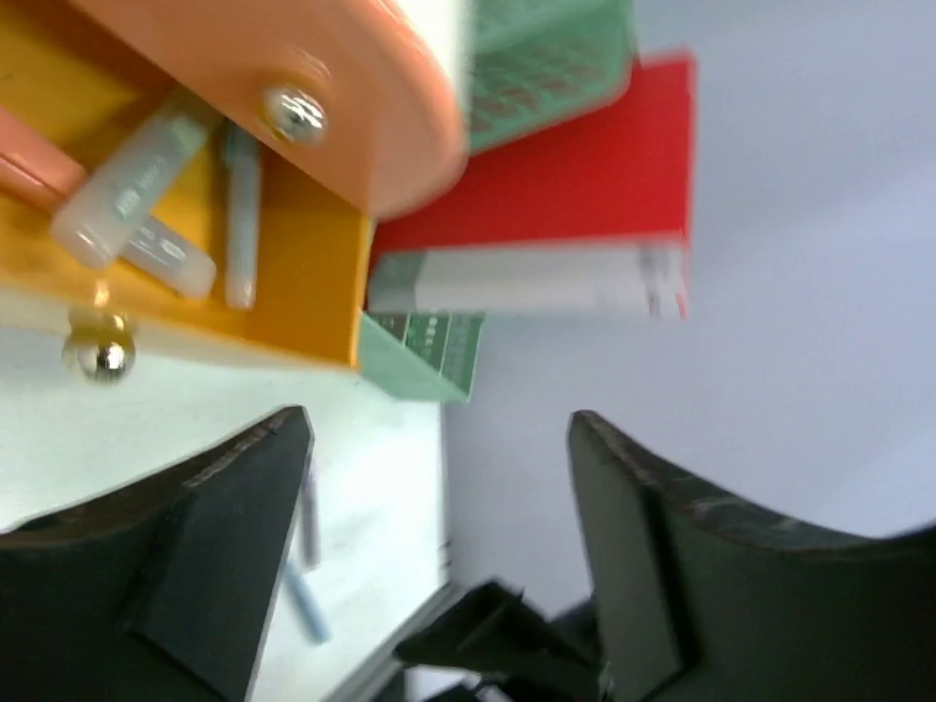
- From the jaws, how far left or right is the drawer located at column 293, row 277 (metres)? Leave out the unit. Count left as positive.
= 0.082
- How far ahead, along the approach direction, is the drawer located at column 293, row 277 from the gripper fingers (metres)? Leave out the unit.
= 0.141
